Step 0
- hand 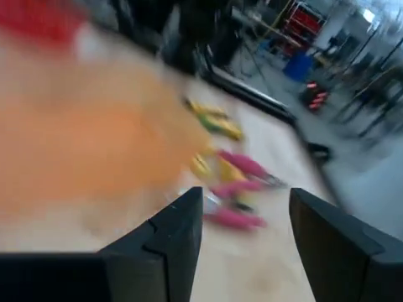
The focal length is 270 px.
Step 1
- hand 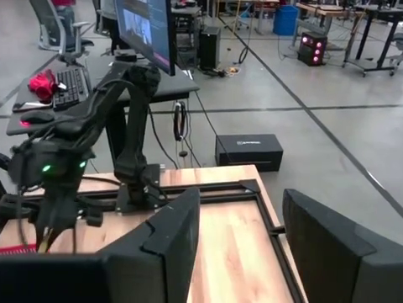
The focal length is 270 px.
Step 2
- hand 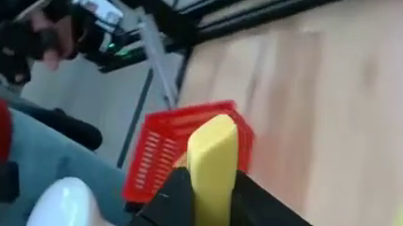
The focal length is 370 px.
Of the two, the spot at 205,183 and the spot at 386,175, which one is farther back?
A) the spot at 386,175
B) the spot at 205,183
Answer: A
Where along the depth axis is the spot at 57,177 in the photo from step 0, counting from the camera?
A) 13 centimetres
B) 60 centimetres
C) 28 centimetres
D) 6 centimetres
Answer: C
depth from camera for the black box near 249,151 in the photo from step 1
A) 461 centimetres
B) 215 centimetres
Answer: B
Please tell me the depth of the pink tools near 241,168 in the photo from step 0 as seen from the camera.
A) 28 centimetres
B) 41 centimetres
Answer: B
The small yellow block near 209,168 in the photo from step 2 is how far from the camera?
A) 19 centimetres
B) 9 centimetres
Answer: B
